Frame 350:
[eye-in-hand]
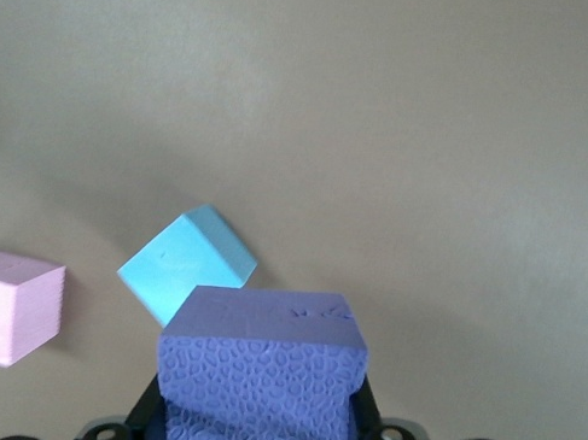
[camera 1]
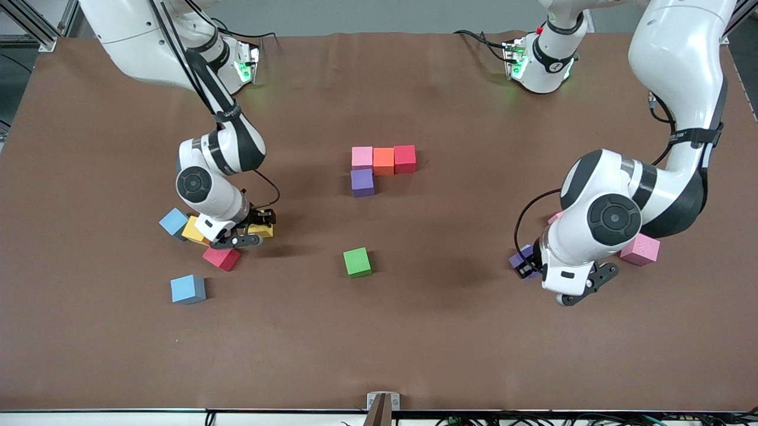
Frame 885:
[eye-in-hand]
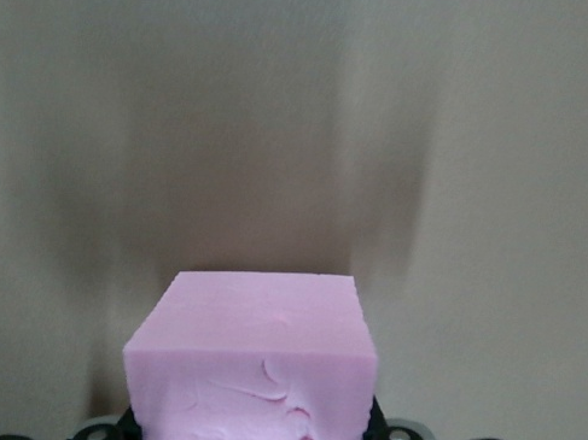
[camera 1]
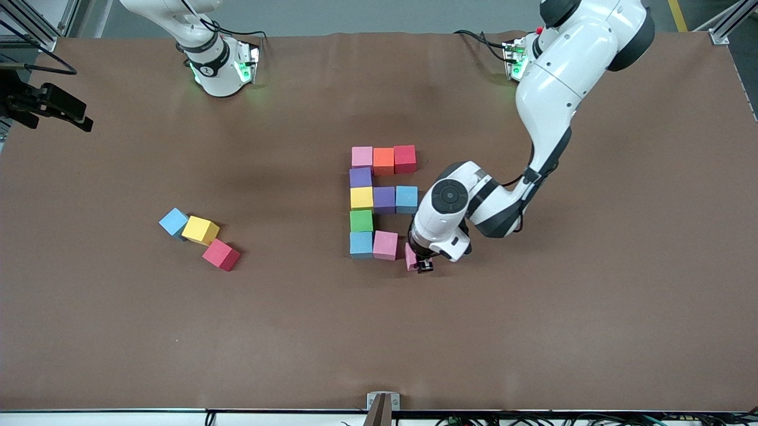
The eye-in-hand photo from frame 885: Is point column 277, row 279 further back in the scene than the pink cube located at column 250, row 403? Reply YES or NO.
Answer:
YES
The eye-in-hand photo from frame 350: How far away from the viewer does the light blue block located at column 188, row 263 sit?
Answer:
approximately 29.7cm
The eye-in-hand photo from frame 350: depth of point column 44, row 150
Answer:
approximately 35.6cm
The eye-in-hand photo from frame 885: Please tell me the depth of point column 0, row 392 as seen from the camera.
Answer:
approximately 17.9cm
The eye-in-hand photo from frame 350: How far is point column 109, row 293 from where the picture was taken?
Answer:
approximately 36.9cm
